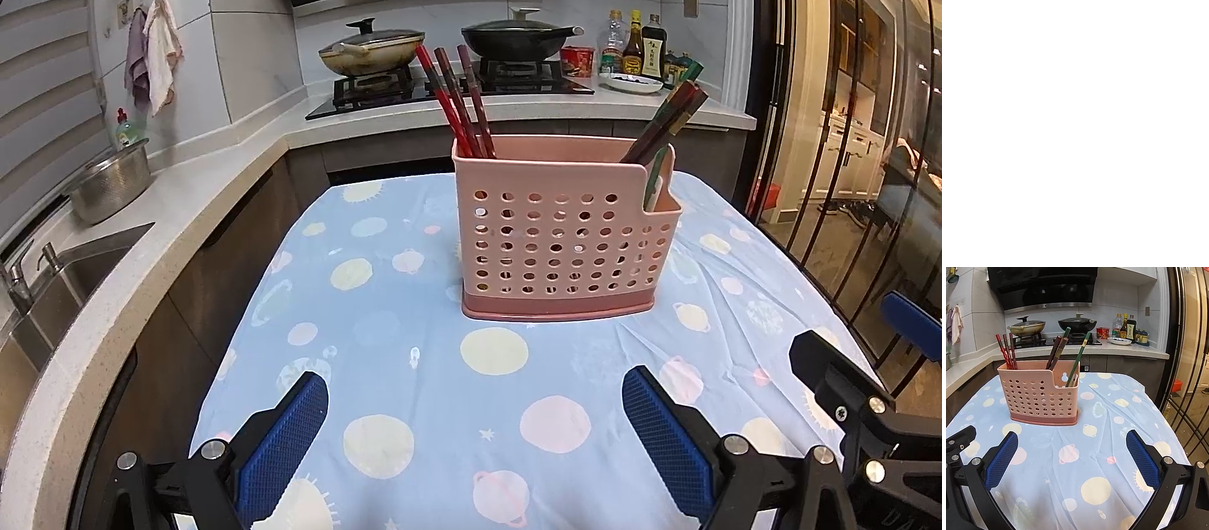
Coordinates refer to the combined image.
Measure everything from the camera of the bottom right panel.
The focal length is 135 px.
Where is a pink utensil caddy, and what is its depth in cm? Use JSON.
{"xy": [1040, 397], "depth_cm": 28.9}
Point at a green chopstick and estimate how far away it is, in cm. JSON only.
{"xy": [1076, 365], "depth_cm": 30.0}
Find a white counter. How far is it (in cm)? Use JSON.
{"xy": [1126, 349], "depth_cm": 82.1}
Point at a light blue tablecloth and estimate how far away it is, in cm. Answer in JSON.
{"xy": [1071, 457], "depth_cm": 24.8}
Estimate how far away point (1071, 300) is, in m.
1.04
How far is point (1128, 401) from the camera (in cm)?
41.5
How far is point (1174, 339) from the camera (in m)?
0.77
